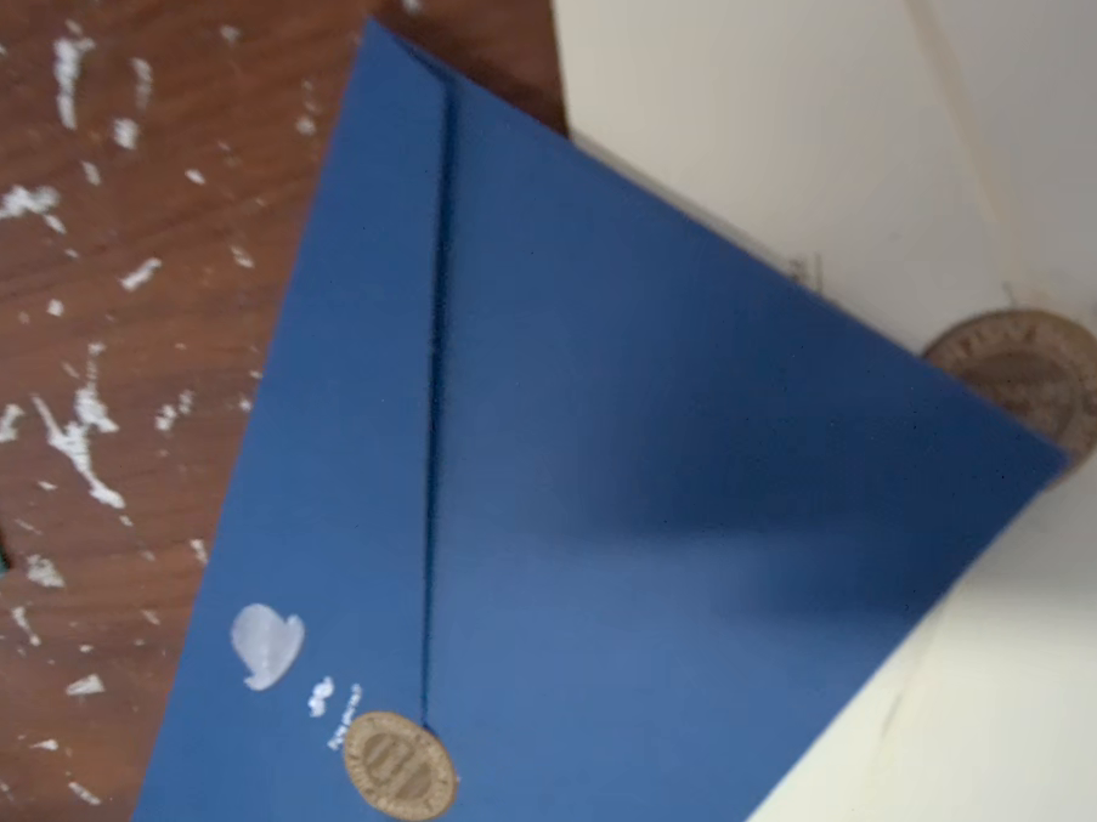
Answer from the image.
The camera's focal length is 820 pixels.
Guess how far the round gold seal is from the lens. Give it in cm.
16.5 cm.
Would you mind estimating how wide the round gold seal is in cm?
2.5 cm.
